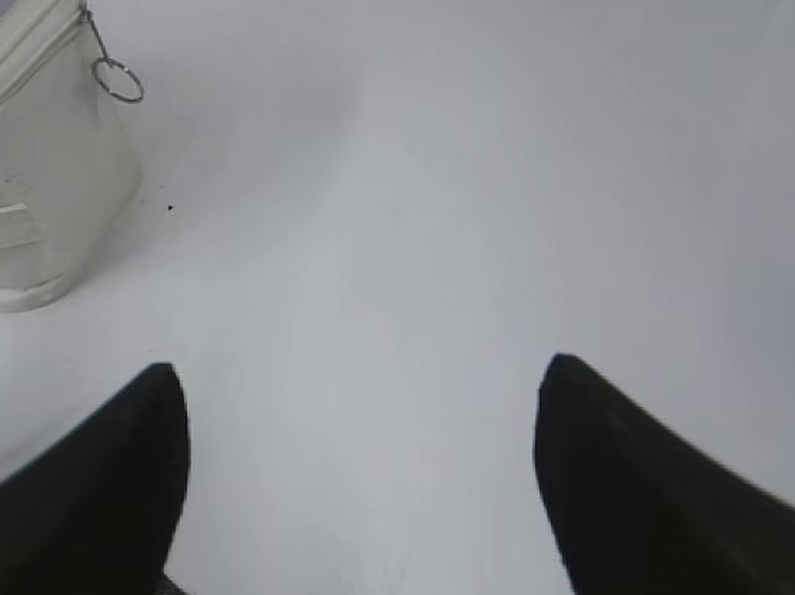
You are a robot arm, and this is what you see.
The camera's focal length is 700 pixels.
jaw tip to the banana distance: banana not visible
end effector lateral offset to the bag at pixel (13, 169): left by 16 cm
